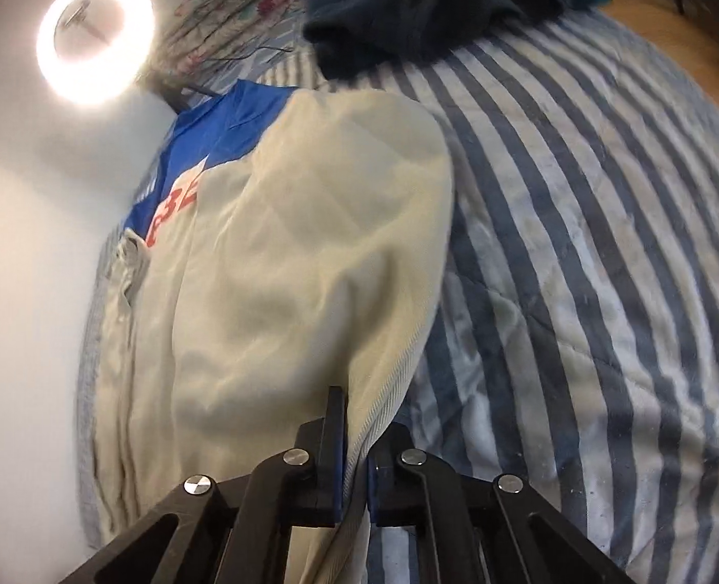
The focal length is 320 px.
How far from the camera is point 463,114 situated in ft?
0.540

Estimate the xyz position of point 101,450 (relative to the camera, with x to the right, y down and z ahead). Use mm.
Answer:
(-293, 177, 242)

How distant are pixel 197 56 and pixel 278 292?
111.0cm

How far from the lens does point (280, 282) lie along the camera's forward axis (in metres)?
0.151

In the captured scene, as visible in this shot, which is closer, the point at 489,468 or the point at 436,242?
the point at 489,468

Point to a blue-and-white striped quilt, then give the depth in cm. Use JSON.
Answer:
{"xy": [574, 263], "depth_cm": 10.7}

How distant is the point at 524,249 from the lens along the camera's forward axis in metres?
0.121

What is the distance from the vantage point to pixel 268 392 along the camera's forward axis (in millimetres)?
130

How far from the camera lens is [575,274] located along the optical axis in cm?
10.5

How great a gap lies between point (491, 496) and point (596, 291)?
0.282ft

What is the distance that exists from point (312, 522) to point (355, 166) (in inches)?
6.00

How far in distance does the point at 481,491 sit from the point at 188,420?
0.168 m

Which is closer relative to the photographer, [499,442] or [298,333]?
[499,442]

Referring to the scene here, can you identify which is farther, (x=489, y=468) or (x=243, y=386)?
(x=243, y=386)

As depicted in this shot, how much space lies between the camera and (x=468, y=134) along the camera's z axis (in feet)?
0.516

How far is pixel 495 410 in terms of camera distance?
0.105m

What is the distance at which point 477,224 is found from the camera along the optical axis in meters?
0.137

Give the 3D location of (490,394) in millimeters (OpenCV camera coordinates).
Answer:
(50, 38, 108)
